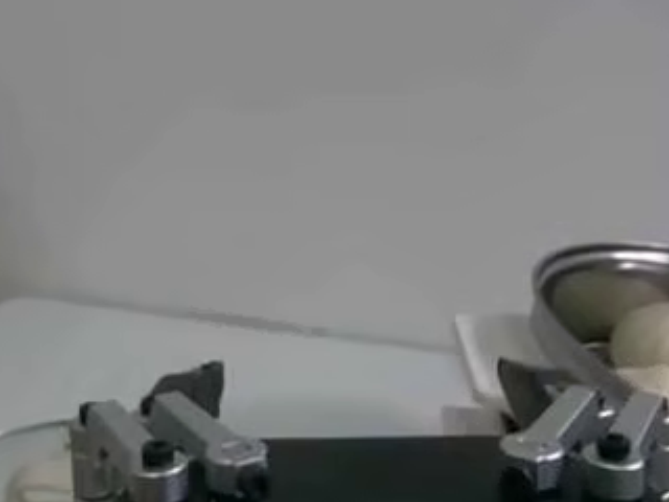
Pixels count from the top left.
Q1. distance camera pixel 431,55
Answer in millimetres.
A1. 657mm.

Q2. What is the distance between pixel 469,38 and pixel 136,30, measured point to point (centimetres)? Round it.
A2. 32cm.

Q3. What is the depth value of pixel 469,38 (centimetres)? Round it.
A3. 65cm.

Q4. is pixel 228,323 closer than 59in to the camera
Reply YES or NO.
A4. YES.

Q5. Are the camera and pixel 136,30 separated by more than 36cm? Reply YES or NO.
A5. YES.

